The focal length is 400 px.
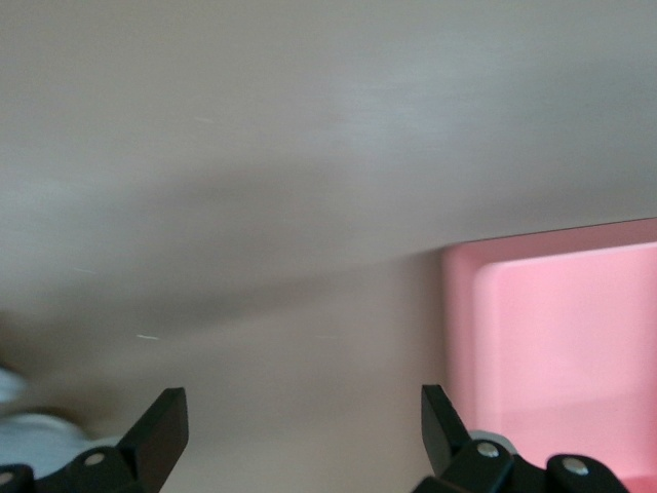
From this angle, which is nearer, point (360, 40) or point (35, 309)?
point (360, 40)

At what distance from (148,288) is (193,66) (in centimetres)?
20.3

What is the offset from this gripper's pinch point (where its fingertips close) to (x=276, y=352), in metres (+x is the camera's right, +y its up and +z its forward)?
(-0.043, -0.044, 0.232)

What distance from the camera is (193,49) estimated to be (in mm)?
328

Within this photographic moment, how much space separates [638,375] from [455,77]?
14.57 inches

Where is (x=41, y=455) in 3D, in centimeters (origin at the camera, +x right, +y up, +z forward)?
(-27.2, -19.5, 37.0)

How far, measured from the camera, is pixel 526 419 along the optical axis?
1.411 feet

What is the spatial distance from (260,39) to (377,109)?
0.373ft

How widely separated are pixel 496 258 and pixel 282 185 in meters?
0.192

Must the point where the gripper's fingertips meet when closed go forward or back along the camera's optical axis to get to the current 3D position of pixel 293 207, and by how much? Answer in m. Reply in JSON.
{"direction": "forward", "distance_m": 0.199}

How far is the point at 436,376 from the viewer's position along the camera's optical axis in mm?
410

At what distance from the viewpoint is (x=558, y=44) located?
0.341 m

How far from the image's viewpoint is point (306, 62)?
1.098 ft

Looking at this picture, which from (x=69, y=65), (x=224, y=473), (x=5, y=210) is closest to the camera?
(x=69, y=65)

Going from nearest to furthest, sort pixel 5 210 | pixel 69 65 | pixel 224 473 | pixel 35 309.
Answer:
pixel 69 65, pixel 5 210, pixel 35 309, pixel 224 473

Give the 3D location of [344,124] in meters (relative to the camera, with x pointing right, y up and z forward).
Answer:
(0.012, 0.108, 0.348)

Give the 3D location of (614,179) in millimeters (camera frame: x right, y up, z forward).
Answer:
(267, 65, 371)

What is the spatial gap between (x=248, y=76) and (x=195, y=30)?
55 mm

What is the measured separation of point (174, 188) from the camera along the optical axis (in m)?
0.353

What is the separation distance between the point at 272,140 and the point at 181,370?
24.2cm

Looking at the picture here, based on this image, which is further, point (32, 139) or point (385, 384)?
point (385, 384)

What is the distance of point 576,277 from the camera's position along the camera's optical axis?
0.394 meters

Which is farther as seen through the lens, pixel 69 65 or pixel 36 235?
pixel 36 235

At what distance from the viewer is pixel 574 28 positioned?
0.339 meters

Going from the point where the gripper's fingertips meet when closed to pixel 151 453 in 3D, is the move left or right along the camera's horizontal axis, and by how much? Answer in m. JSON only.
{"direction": "left", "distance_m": 0.044}

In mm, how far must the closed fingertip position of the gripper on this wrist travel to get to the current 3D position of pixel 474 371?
207

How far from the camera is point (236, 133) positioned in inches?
13.58
